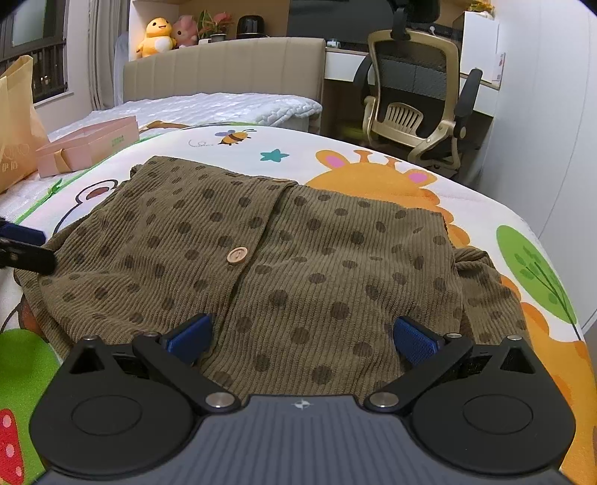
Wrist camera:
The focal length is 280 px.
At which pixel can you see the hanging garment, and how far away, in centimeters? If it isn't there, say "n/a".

n/a

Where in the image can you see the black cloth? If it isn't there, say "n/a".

n/a

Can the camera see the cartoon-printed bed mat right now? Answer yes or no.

Yes

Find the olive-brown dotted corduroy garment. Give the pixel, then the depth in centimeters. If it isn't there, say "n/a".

(284,254), 18 cm

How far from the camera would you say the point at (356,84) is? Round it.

115 cm

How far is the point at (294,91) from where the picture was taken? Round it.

123 cm

